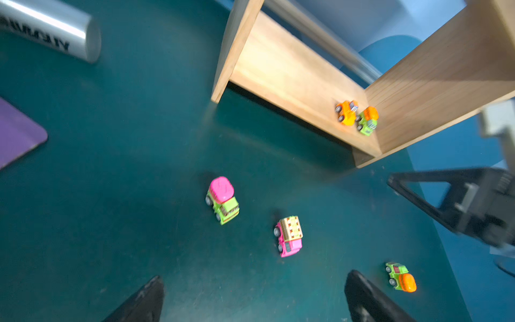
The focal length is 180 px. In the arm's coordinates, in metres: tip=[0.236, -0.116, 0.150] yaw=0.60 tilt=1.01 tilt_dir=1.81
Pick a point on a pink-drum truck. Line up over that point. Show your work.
Pink-drum truck: pixel (222, 200)
Going straight down, the gripper lands at: (190, 277)
Error right in the picture ≈ 0.020 m
Error up in the picture ≈ 0.077 m
Picture right, in the arm's axes = (cos(yaw), sin(yaw)) = (cos(0.60), sin(0.60)) = (0.825, 0.565)
Picture up, in the arm's axes = (-sin(yaw), cos(yaw)) = (-0.565, 0.825)
Move = error right × picture right + error up × picture up = 0.020 × (0.825, 0.565) + 0.077 × (-0.565, 0.825) = (-0.027, 0.075) m
Target = tip + move = (0.236, -0.116) + (-0.027, 0.075) = (0.209, -0.041) m
Distance to move = √((-0.027)² + 0.075²) = 0.080 m
Lined up before moving (within 0.02 m)? 0.080 ≥ 0.02, so no
